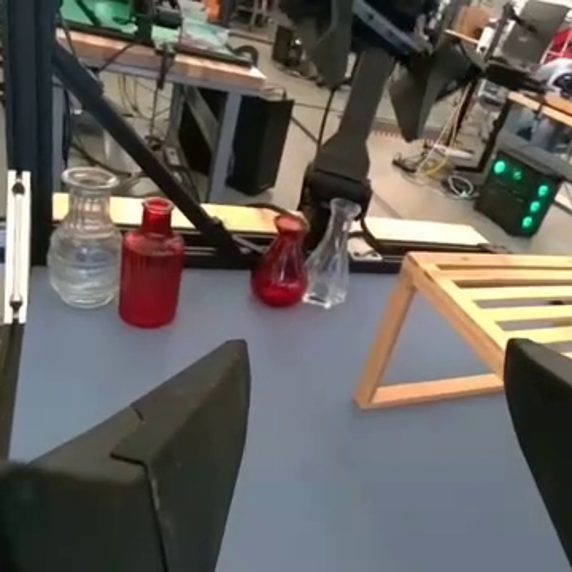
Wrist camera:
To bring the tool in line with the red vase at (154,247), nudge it left.
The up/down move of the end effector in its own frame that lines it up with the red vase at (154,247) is 8.5 cm down.
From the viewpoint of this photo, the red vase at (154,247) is 48.6 cm away.
